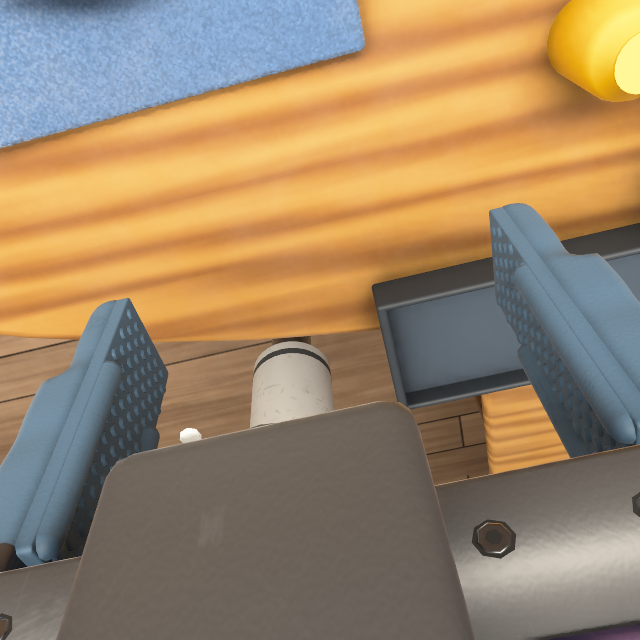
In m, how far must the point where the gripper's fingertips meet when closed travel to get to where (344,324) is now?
0.261

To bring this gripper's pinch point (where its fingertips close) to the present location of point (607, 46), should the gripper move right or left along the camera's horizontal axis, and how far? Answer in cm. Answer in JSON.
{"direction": "right", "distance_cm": 13.2}

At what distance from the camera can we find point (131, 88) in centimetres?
30.6

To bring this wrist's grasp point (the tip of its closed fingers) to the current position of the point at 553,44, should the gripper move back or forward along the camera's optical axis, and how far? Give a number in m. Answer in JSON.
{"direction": "forward", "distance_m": 0.149}

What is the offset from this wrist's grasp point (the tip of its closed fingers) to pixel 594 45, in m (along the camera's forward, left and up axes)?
(0.112, -0.128, 0.121)

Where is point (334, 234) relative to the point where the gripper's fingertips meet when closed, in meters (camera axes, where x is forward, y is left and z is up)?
(0.218, -0.010, 0.049)

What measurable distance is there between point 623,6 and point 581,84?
0.037 m

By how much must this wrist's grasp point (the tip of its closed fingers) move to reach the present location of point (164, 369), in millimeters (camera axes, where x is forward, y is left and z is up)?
(9, 44, -20)

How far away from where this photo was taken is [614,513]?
0.211 feet

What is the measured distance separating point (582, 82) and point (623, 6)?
3.5 centimetres

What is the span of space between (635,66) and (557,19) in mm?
62

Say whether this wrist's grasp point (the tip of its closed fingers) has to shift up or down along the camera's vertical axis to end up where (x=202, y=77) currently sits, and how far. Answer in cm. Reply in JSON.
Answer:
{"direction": "up", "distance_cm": 12.1}

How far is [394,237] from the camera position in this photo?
379mm

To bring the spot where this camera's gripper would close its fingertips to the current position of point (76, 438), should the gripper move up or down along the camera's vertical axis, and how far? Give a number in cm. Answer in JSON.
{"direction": "down", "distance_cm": 2.9}

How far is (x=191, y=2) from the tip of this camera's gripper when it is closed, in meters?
0.205

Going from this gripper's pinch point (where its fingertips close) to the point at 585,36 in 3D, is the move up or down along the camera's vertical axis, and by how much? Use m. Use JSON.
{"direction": "up", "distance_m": 0.128}

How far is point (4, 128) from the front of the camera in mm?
315

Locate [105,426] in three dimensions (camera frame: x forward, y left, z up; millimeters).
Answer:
(126, 46, -23)

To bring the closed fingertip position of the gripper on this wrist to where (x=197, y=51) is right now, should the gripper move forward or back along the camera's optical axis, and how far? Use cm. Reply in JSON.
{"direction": "forward", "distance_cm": 14.0}

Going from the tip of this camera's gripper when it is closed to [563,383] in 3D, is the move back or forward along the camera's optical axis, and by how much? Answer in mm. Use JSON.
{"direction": "back", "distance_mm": 42}
